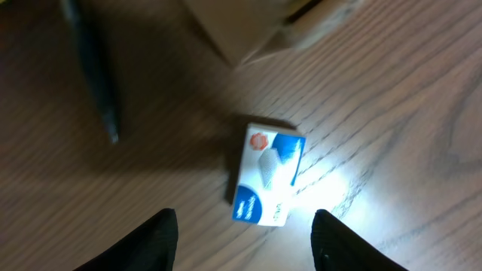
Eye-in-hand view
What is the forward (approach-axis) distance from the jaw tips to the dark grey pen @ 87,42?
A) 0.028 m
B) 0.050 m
B
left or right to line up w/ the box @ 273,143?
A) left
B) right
B
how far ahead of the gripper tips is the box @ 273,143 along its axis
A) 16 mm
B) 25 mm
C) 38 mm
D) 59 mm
C
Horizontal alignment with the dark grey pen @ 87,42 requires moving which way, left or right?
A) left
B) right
A
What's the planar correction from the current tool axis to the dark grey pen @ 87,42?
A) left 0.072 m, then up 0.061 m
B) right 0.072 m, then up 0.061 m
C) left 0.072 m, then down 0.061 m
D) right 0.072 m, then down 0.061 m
A
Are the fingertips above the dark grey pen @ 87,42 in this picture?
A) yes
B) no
B
